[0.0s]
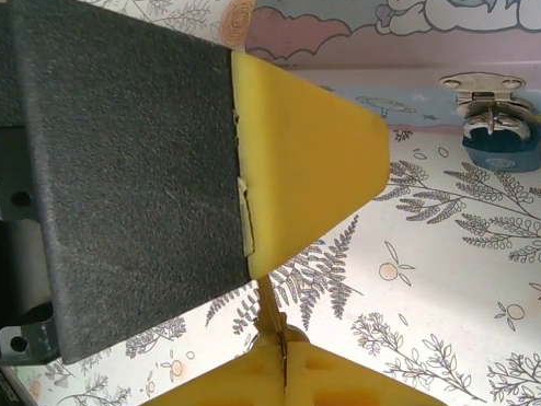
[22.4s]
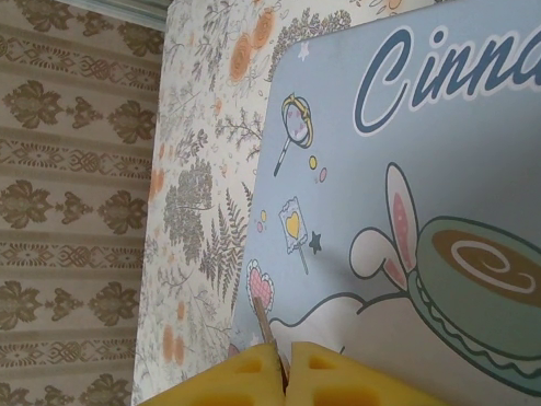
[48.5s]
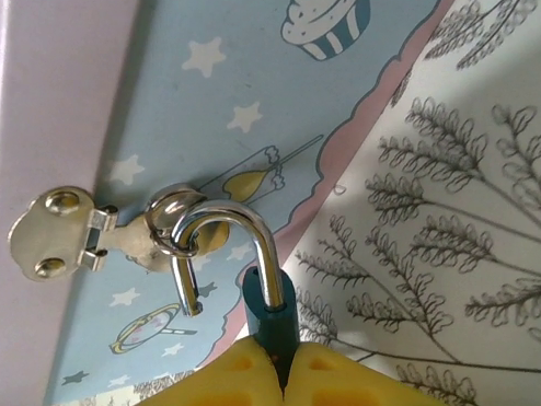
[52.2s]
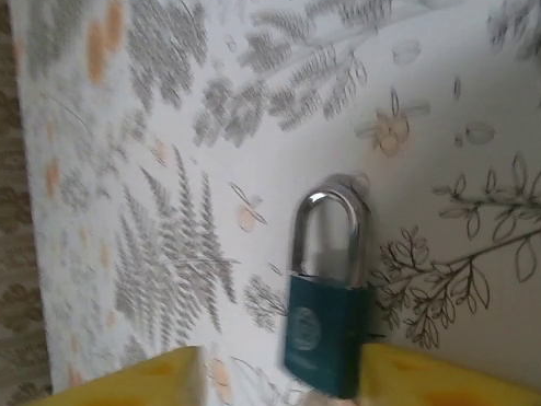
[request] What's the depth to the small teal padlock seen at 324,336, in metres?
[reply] 0.100 m
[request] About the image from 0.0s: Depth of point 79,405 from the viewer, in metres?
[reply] 0.306 m
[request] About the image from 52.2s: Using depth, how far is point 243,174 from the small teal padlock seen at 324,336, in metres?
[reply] 0.062 m
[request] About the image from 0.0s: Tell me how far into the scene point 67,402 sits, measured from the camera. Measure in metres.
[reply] 0.315 m
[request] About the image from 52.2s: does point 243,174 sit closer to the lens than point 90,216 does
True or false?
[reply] True
